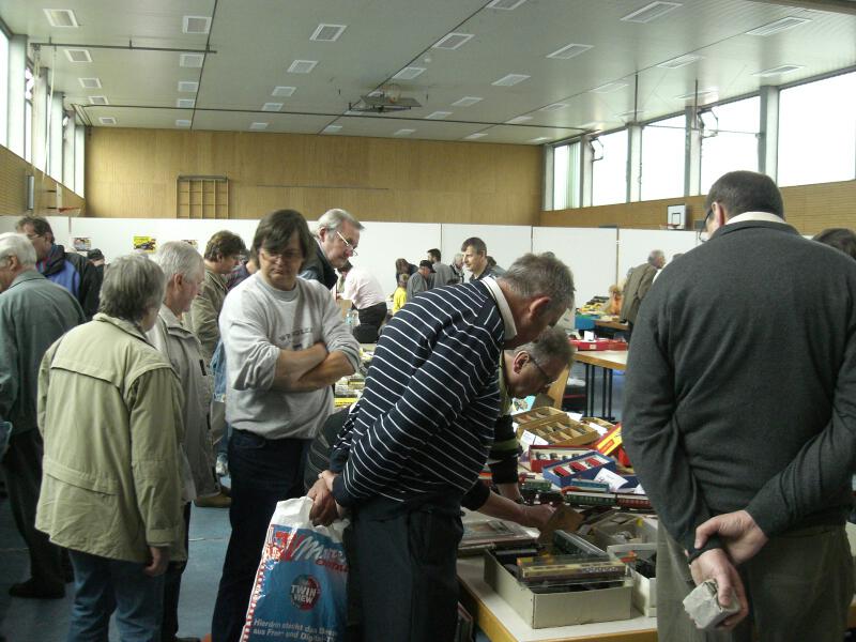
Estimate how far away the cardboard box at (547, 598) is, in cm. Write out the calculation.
Endpoints: (484, 581), (632, 613)
Actual size ≈ 39.8 cm
Size in pixels = √((632 - 484)² + (613 - 581)²) = 151 px
Focal length ≈ 940 px
Distance = focal length · actual size / size in pixels = 940 · 39.8 / 151 = 247.8 cm
